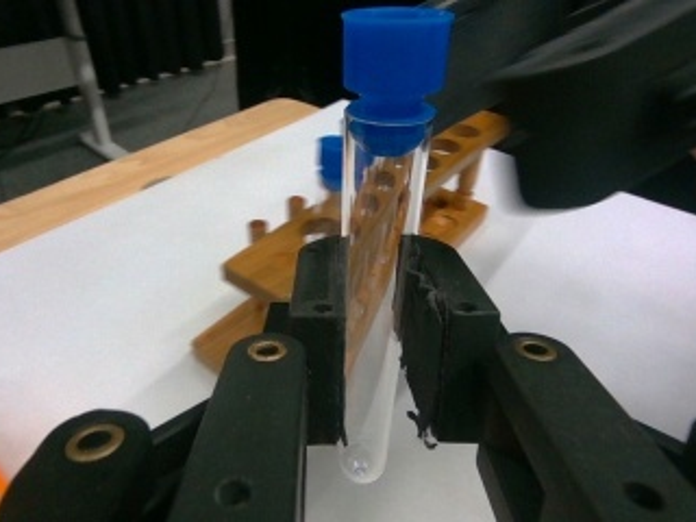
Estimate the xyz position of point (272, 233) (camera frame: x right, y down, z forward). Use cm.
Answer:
(-3.4, -1.2, 20.9)

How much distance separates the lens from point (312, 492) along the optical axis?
207 mm

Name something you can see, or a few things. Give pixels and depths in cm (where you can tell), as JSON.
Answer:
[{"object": "blue cap", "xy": [396, 66], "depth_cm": 5.8}, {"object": "clear test tube", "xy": [377, 327]}]

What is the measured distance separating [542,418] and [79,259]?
1.076 feet

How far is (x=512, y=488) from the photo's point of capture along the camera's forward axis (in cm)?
7.0

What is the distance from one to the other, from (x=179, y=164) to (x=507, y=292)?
0.332 m

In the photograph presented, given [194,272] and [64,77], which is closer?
[194,272]

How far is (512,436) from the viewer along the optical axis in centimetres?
7.1

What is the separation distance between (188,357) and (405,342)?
19.8 centimetres

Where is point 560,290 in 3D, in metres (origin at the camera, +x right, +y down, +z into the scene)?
(0.144, 0.020, 0.327)

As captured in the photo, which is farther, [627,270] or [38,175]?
[38,175]

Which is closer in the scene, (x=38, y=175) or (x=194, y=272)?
(x=194, y=272)

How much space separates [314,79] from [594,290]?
1134 millimetres

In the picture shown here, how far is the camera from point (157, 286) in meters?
0.299

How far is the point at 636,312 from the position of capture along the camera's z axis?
0.316 m

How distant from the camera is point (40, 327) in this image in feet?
0.869

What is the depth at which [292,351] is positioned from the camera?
0.233 feet

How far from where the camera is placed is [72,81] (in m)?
1.535
